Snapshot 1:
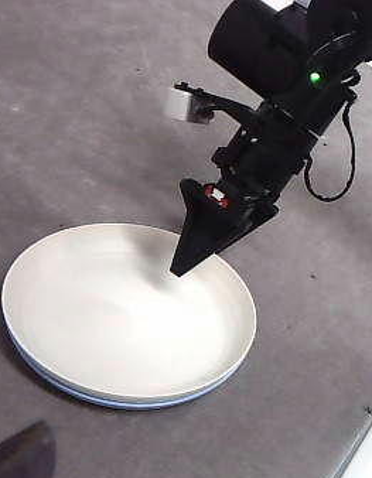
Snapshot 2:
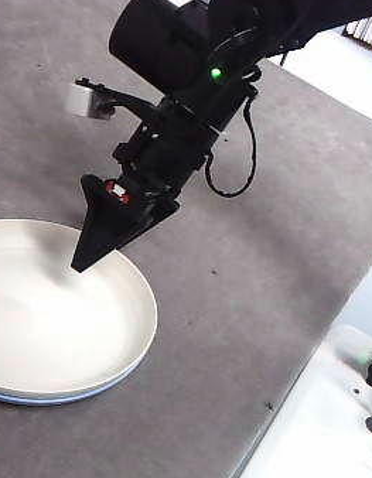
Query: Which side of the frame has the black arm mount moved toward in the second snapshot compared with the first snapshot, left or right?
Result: Left
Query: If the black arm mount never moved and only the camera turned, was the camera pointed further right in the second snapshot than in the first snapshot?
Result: Yes
